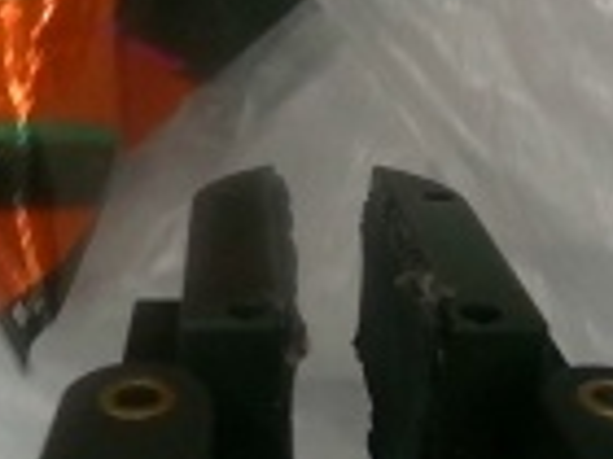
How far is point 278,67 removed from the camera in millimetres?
164

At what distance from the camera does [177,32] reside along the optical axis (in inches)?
5.68

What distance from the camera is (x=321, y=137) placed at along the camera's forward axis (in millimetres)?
164

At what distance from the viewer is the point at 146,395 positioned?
7.2 centimetres

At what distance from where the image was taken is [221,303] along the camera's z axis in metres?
0.079

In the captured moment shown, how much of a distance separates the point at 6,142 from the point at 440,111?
0.078 metres

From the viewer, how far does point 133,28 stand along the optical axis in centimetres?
13.8

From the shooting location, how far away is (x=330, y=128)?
165mm

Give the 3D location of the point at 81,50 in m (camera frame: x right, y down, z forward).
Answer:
(-0.030, -0.024, 0.125)

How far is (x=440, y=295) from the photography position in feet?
0.262

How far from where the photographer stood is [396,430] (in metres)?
0.084

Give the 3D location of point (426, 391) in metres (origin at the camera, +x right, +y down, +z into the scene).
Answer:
(0.009, 0.013, 0.076)

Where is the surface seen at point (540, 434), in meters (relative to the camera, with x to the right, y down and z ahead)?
(0.017, 0.015, 0.071)
